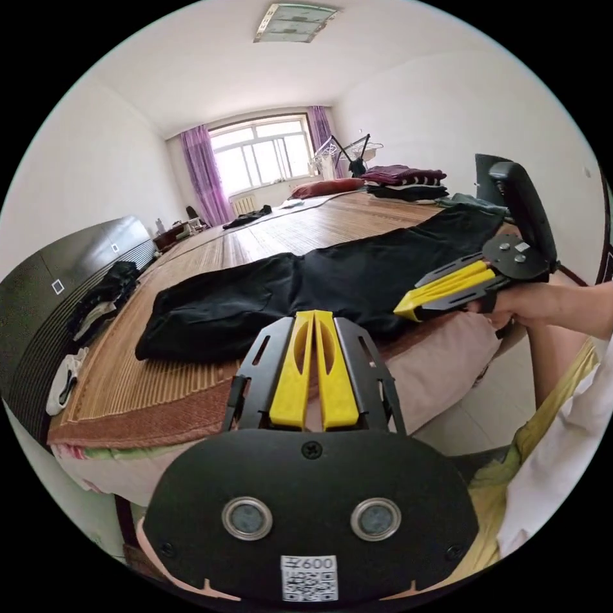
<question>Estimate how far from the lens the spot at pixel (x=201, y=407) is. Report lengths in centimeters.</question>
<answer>27.0 centimeters</answer>
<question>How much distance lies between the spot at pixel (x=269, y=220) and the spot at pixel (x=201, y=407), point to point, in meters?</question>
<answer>1.631 meters</answer>
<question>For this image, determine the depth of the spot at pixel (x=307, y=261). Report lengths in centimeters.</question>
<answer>59.2 centimeters</answer>
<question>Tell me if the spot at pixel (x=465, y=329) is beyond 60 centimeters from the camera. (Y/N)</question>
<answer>N</answer>
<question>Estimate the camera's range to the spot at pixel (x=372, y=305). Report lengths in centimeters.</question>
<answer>37.4 centimeters</answer>
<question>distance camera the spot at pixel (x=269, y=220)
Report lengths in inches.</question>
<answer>61.7 inches</answer>
